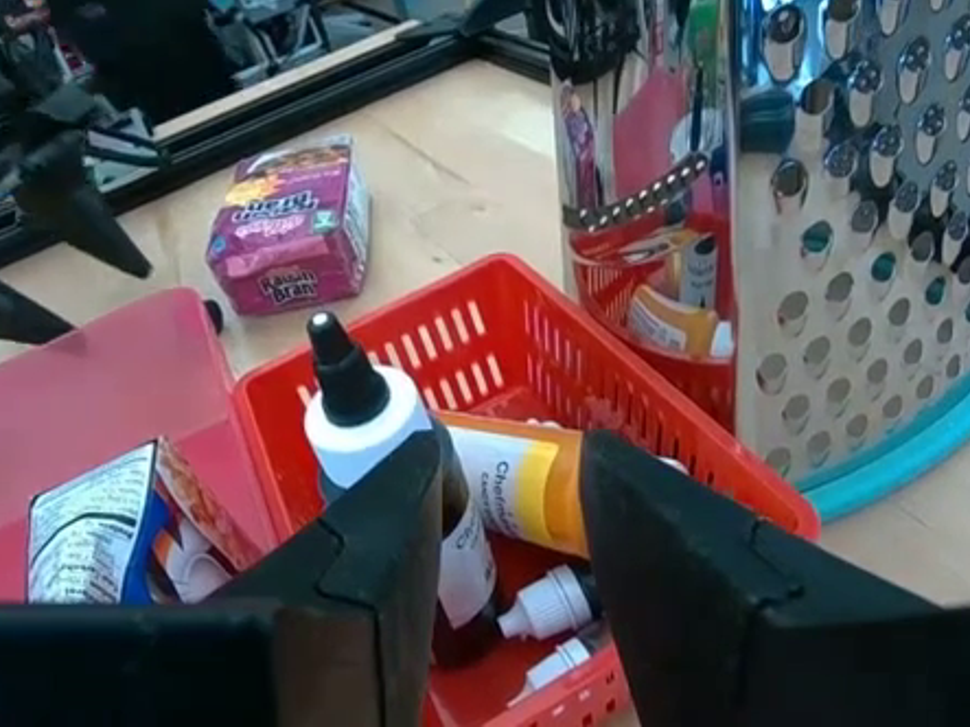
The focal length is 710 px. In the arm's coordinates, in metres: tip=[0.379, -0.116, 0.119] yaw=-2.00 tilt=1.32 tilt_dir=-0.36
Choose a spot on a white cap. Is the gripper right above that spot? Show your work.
White cap: pixel (550, 609)
Going straight down, the gripper lands at: (568, 667)
Offset right in the picture ≈ -0.005 m
Offset up in the picture ≈ 0.037 m
Picture right, in the arm's axes = (cos(yaw), sin(yaw)) = (cos(-2.00), sin(-2.00)) = (-0.416, -0.909)
Picture up, in the arm's axes = (-sin(yaw), cos(yaw)) = (0.909, -0.416)
Move = offset right × picture right + offset up × picture up = -0.005 × (-0.416, -0.909) + 0.037 × (0.909, -0.416) = (0.036, -0.011) m
Target = tip + move = (0.379, -0.116) + (0.036, -0.011) = (0.415, -0.127) m
Length of the move = √(0.036² + (-0.011)²) = 0.038 m
Lined up (within 0.02 m)? 0.038 ≥ 0.02, so no
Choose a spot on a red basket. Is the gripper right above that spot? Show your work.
Red basket: pixel (506, 355)
Going straight down, the gripper lands at: (568, 667)
Offset right in the picture ≈ -0.008 m
Offset up in the picture ≈ 0.140 m
Picture right, in the arm's axes = (cos(yaw), sin(yaw)) = (cos(-2.00), sin(-2.00)) = (-0.416, -0.909)
Picture up, in the arm's axes = (-sin(yaw), cos(yaw)) = (0.909, -0.416)
Move = offset right × picture right + offset up × picture up = -0.008 × (-0.416, -0.909) + 0.140 × (0.909, -0.416) = (0.131, -0.051) m
Target = tip + move = (0.379, -0.116) + (0.131, -0.051) = (0.510, -0.167) m
Length of the move = √(0.131² + (-0.051)²) = 0.141 m
Lined up (within 0.02 m)? 0.141 ≥ 0.02, so no
